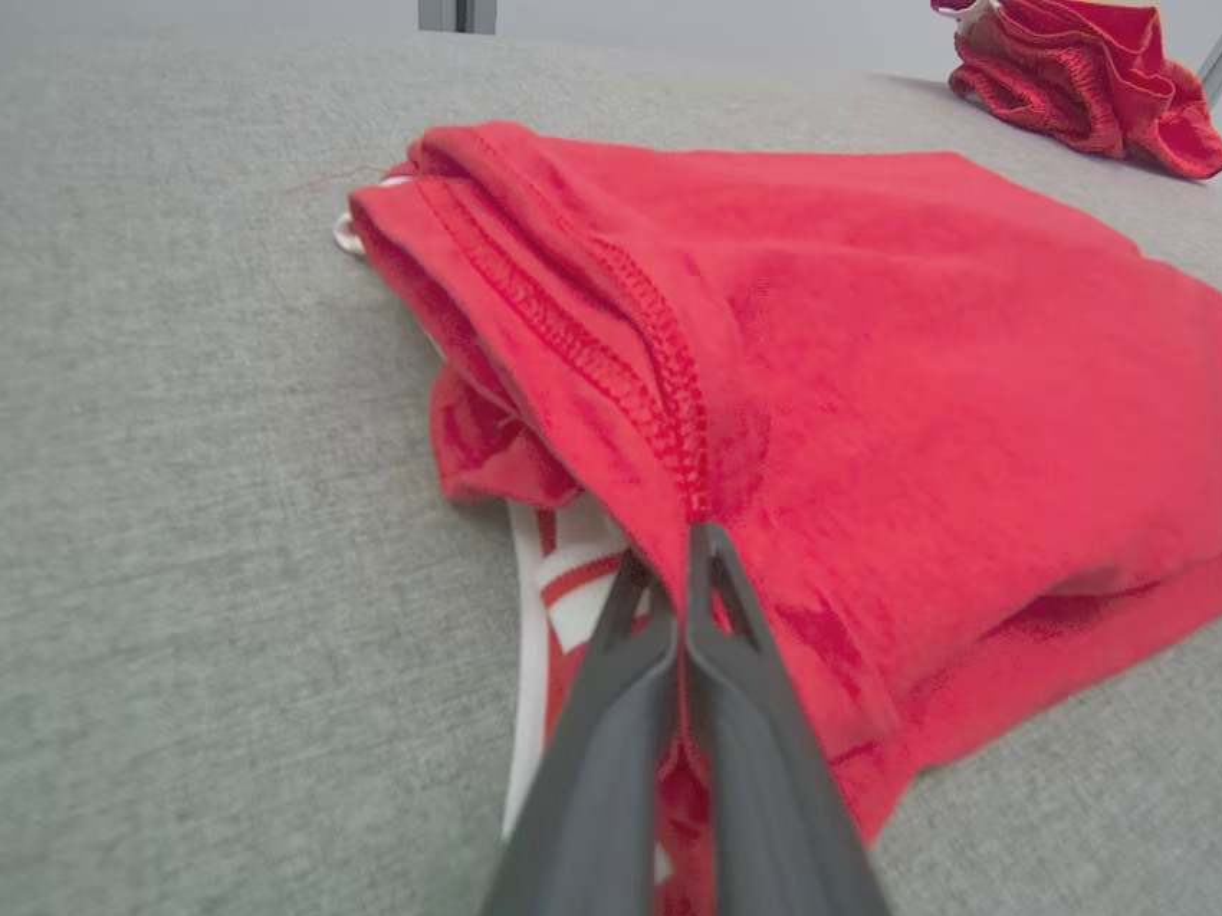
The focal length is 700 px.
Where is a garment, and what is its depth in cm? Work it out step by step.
Position in the image: (930, 331)
Edges: (658, 151), (1017, 722)
Apparent span = √((1017 - 658)² + (722 - 151)²) = 674 px
True span ≈ 14.5 cm
Depth = focal length · true span / apparent span = 700 · 14.5 / 674 = 15.1 cm
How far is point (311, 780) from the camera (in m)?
0.097
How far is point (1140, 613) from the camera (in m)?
0.151
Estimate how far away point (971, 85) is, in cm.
43.1
